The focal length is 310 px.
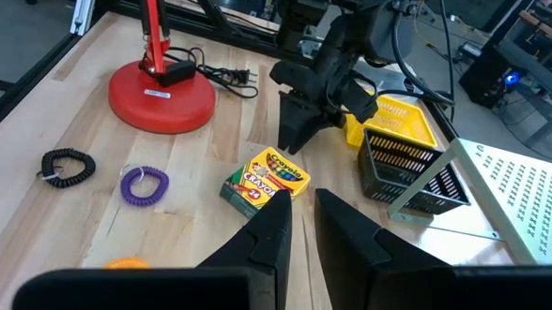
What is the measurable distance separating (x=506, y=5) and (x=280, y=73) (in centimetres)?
587.4

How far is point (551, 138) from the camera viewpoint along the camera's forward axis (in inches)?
117.37

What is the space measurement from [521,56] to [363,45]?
3522 millimetres

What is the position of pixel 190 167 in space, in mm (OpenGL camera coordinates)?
(-109, -16, -392)

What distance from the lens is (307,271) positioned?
34.5 centimetres

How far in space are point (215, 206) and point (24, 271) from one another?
18.0 cm

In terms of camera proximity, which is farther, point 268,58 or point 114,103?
point 268,58

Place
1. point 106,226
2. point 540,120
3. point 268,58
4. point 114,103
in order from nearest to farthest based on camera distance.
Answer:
point 106,226
point 114,103
point 268,58
point 540,120

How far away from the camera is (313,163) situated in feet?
1.533

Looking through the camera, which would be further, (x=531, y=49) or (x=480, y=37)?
(x=480, y=37)

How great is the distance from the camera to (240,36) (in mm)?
633

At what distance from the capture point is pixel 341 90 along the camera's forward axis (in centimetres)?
40.9

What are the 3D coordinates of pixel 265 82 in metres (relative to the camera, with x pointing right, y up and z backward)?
(-0.020, 0.137, -0.581)

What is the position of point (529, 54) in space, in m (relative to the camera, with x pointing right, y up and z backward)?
(2.483, 0.980, -2.913)

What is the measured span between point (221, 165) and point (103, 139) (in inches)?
5.82

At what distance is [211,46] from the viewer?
61.3cm

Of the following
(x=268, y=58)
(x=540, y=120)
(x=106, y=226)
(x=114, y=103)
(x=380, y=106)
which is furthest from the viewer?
(x=540, y=120)

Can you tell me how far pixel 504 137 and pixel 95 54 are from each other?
3.276m

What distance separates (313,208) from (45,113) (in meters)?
0.358

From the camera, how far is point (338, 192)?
0.444m

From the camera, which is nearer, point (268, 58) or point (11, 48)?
point (268, 58)

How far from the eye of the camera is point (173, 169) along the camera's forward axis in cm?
38.2

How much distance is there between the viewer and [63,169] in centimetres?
33.5
